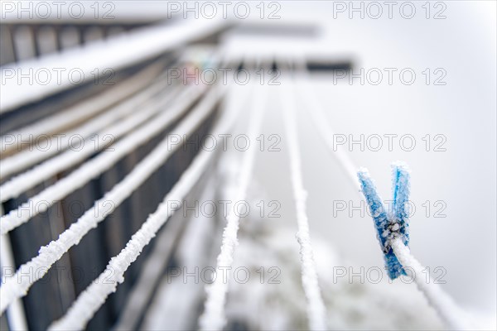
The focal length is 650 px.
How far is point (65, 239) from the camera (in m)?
0.405
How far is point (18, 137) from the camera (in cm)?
53.6
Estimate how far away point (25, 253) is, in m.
0.536
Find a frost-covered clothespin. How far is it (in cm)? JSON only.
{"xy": [388, 218], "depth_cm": 41.2}
